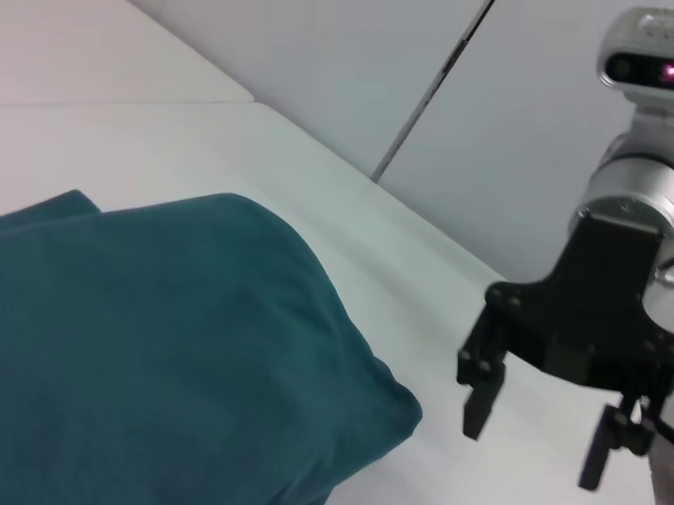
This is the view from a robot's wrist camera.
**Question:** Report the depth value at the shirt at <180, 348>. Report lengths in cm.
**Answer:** 27.7 centimeters

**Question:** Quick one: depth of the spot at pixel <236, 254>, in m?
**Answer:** 0.327 meters

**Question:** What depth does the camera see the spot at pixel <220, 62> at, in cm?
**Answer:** 87.7 centimeters

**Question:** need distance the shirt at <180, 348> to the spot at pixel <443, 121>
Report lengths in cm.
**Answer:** 58.3 centimeters

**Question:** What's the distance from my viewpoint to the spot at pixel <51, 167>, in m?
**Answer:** 0.444 meters

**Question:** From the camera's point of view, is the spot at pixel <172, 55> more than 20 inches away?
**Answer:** yes

